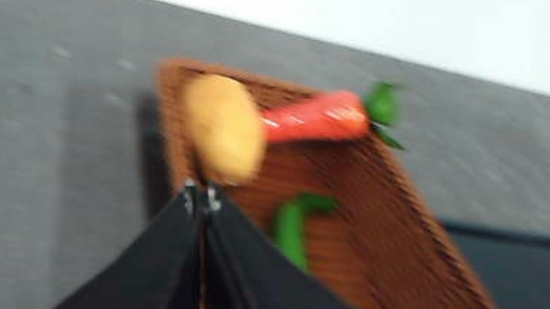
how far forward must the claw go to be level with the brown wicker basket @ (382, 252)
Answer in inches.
10.8 in

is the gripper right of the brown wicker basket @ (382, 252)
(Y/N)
N

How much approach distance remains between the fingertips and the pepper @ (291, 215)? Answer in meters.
0.274 m

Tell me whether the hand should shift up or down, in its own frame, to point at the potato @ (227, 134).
down

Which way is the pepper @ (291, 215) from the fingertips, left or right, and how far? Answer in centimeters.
right by 6.2 cm

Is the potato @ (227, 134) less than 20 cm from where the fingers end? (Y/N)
N

